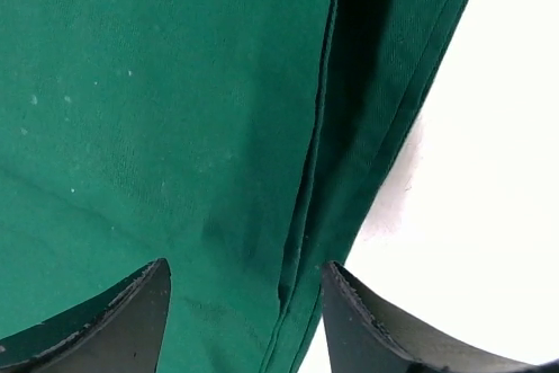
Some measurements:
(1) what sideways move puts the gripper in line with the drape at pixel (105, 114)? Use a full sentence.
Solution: The left/right gap between the gripper fingers and the drape at pixel (105, 114) measures 61 mm to the left.
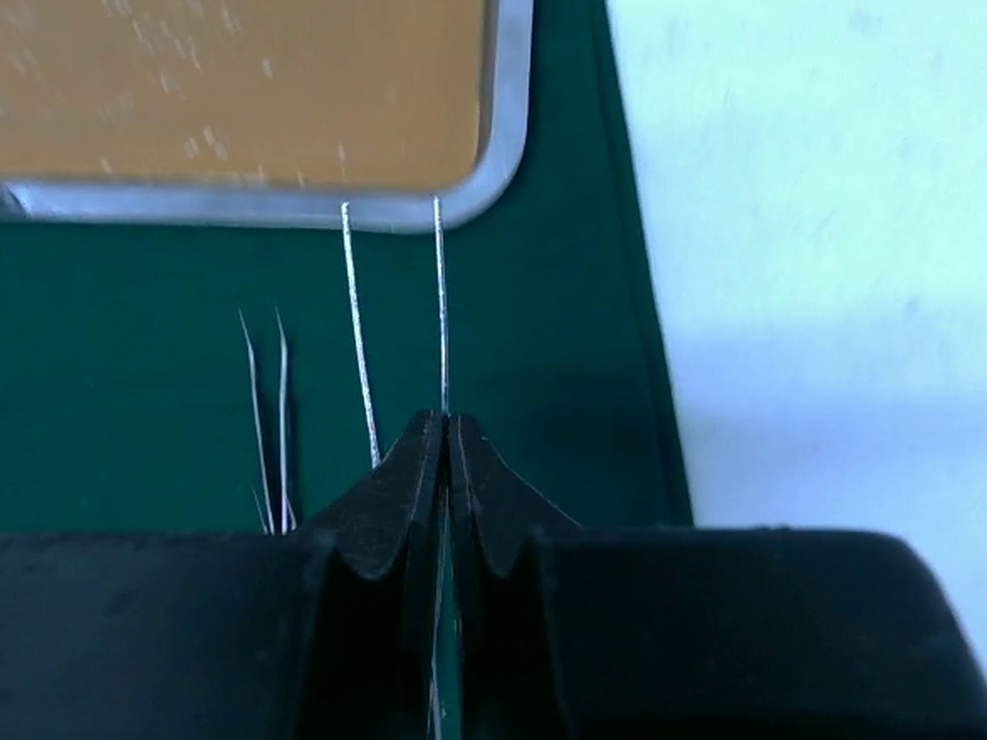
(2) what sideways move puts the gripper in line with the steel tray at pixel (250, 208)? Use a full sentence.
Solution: The left/right gap between the gripper fingers and the steel tray at pixel (250, 208) measures 68 mm to the left.
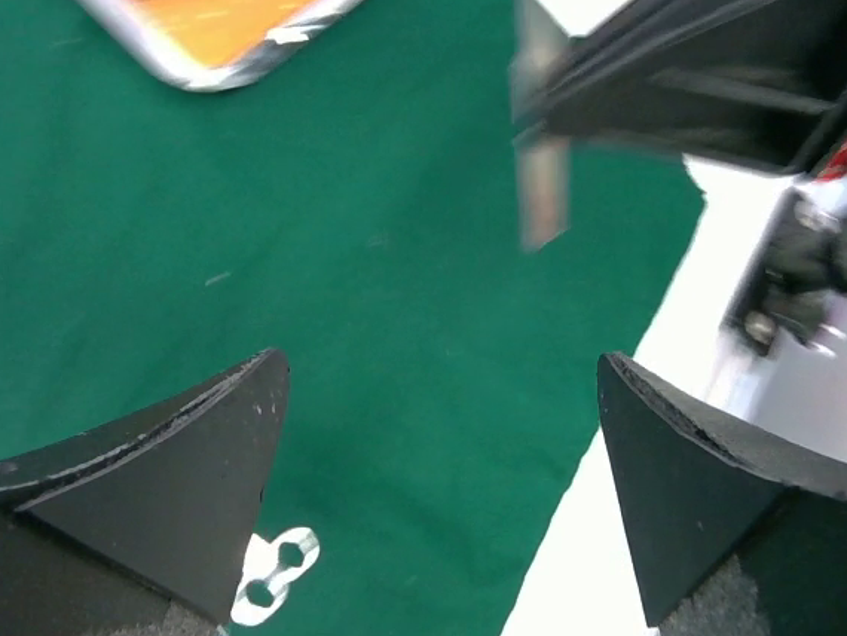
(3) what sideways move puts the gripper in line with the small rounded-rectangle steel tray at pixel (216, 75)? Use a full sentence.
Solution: The left/right gap between the gripper fingers and the small rounded-rectangle steel tray at pixel (216, 75) measures 149 mm to the left.
